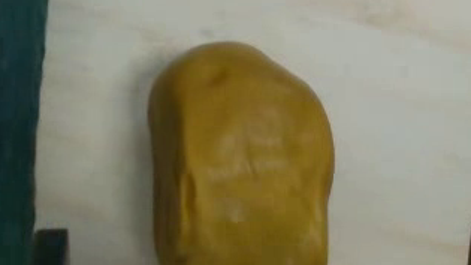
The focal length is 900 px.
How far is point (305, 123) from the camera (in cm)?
28.7
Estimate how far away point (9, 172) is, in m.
0.29
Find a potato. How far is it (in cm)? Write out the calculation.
Position in the image: (241, 183)
Endpoints: (153, 189), (332, 181)
Span in pixels = sqrt((332 - 153)**2 + (189 - 181)**2) = 179 px
Actual span ~ 5.7 cm
Distance from the camera = focal length * actual span / span in pixels = 900 * 5.7 / 179 = 28.7 cm
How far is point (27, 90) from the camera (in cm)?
30.2
